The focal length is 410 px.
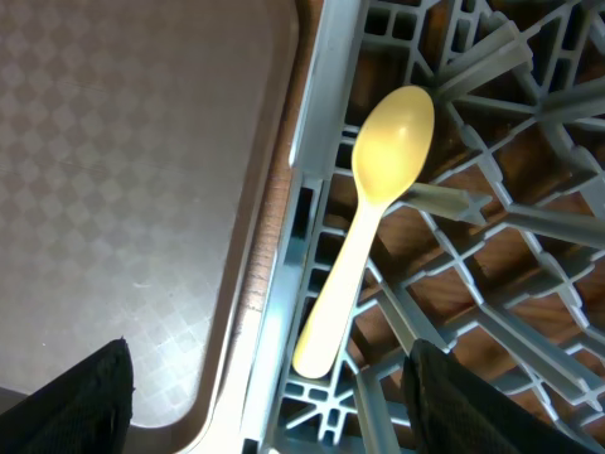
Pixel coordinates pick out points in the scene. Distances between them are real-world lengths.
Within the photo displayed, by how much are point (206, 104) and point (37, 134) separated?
0.339 feet

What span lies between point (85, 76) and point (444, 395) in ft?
0.78

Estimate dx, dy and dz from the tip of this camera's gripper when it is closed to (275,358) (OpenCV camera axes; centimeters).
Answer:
(0.0, 1.0, 4.4)

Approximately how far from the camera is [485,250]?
231mm

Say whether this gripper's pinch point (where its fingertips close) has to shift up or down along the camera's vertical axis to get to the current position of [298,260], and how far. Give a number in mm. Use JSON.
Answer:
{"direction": "up", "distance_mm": 23}

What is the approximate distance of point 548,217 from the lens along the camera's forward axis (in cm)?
18.1

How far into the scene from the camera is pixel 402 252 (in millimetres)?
231

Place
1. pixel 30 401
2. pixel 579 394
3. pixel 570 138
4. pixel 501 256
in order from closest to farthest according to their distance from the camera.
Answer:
pixel 30 401 < pixel 579 394 < pixel 570 138 < pixel 501 256

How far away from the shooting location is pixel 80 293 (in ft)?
0.78

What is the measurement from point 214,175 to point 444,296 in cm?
14.4

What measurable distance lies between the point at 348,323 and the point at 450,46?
14.6 cm

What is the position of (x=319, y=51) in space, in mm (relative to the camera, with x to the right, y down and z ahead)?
(5, -55, 129)

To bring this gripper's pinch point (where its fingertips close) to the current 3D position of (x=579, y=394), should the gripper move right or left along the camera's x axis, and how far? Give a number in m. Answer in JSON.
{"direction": "right", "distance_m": 0.101}

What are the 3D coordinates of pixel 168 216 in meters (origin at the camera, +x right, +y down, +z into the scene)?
(-0.078, -0.006, 0.231)

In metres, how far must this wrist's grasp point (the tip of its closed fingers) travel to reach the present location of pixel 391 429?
0.11

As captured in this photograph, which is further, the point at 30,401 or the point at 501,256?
the point at 501,256

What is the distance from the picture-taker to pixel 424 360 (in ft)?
0.29

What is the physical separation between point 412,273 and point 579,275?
0.244 ft

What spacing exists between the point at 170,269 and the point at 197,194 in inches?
1.85

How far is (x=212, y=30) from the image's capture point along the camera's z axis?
21.7cm

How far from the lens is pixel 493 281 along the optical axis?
0.23 m

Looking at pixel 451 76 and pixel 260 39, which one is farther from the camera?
pixel 260 39

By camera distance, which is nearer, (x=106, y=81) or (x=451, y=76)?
(x=451, y=76)

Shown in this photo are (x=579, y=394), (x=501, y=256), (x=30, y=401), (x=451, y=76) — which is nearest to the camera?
(x=30, y=401)

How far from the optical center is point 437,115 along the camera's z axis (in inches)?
8.43

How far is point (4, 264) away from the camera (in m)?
0.24

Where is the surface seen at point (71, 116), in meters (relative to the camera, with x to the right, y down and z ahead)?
(-0.134, -0.064, 0.224)
